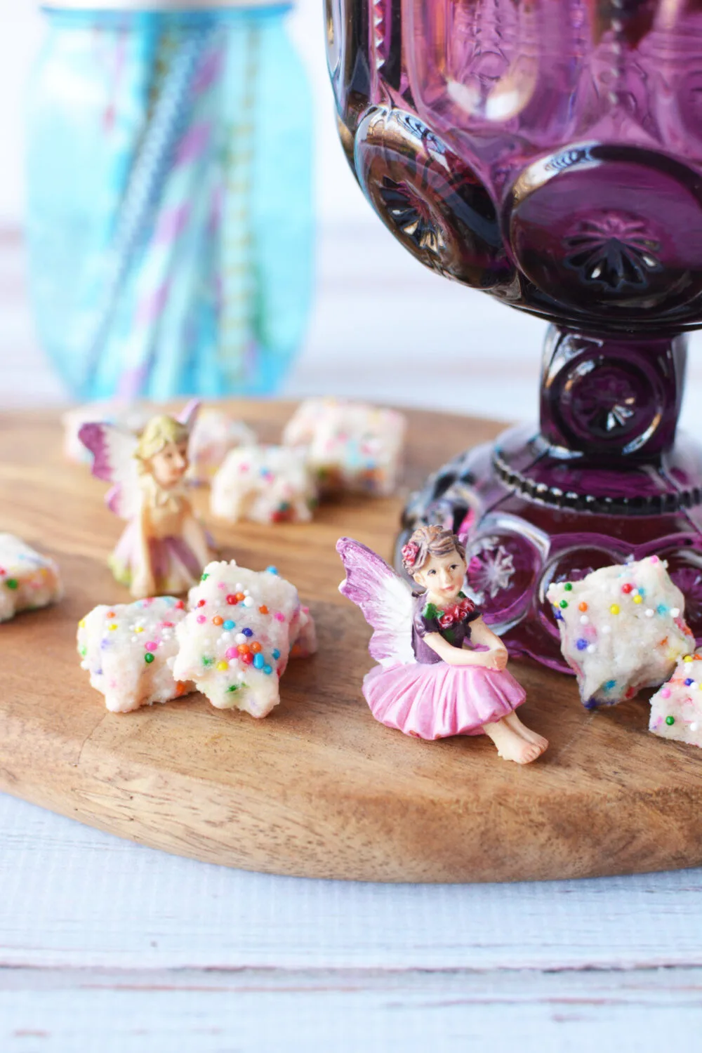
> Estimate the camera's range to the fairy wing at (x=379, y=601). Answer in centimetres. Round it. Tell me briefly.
32 cm from the camera.
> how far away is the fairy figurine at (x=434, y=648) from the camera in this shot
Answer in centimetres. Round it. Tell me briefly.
I'd say 31 cm.
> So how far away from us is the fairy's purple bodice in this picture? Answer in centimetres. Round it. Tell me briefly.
Looks like 31 cm.
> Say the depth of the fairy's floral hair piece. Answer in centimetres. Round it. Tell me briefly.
30 cm or so.
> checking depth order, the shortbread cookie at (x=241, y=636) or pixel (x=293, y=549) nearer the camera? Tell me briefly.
Closer: the shortbread cookie at (x=241, y=636)
